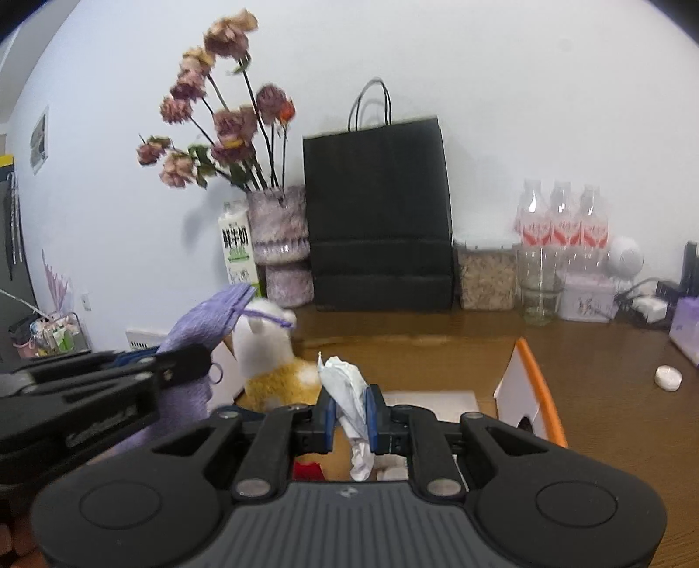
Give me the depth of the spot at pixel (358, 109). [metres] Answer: Approximately 0.553 metres.
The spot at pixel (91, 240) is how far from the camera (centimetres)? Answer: Approximately 103.8 centimetres.
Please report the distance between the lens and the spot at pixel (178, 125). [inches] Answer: Approximately 27.9 inches.
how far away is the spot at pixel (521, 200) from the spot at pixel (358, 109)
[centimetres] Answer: Approximately 36.1 centimetres.
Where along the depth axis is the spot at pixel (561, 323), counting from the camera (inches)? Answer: Approximately 17.4 inches.
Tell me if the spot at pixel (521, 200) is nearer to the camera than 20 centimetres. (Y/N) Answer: N.
